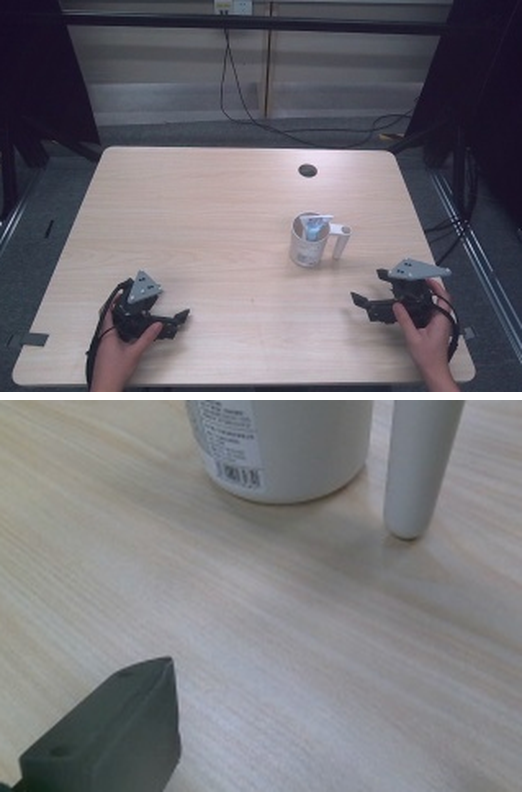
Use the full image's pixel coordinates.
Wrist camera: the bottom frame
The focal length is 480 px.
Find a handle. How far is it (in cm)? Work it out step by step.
Pixel: (419, 456)
Edge pixels: (387, 460), (444, 465)
Size in pixels = √((444 - 387)² + (465 - 460)²) = 57 px
Real size ≈ 1.8 cm
Distance from the camera = focal length · real size / size in pixels = 480 · 1.8 / 57 = 15.2 cm
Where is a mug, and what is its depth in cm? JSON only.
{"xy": [287, 440], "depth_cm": 16.2}
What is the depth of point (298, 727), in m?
0.137
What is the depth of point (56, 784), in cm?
6.2
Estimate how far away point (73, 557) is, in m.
0.178
